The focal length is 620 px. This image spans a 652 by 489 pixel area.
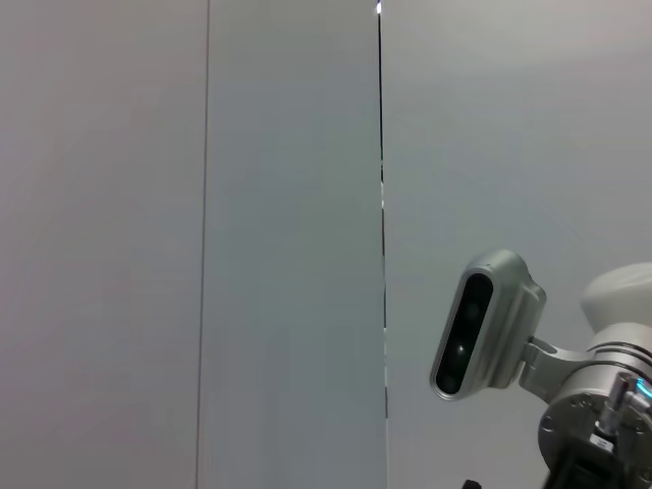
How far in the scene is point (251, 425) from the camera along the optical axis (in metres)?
0.680

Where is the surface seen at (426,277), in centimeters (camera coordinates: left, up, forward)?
(-15.2, -4.3, 87.9)

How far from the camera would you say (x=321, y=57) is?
799 mm

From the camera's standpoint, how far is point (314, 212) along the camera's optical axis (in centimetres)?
78.1

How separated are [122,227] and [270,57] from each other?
0.946ft

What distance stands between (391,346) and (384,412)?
0.304 feet

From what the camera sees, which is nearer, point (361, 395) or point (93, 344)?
point (93, 344)

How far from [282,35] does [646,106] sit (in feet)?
1.498

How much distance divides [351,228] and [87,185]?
15.48 inches

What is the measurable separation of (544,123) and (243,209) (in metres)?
0.418

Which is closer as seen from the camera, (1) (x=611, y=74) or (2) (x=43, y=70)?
(2) (x=43, y=70)

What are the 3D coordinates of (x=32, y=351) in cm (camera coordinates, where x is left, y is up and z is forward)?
(22.5, -8.2, 49.2)

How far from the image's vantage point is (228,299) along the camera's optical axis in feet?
2.164

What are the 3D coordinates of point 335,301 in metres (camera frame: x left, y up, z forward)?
(-0.022, -0.071, 0.813)

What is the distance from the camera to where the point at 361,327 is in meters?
0.858

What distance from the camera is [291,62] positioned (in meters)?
0.755

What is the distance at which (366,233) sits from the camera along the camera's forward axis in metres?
0.870

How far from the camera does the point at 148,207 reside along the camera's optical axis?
58.2 cm

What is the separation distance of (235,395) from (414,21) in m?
0.576

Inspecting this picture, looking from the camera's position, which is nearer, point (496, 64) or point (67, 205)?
point (67, 205)

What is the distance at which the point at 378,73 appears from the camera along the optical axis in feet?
2.984
